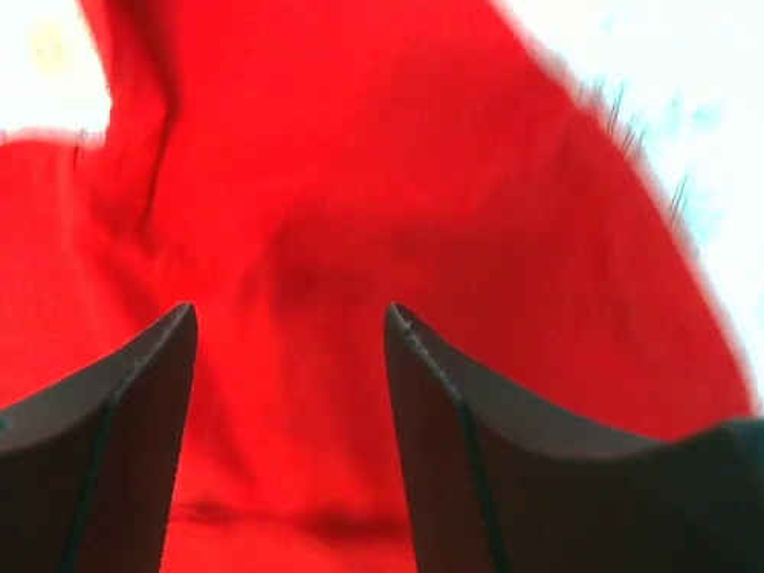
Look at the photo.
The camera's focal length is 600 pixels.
Measured from the fingertips, the red t-shirt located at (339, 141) is 7 cm away.
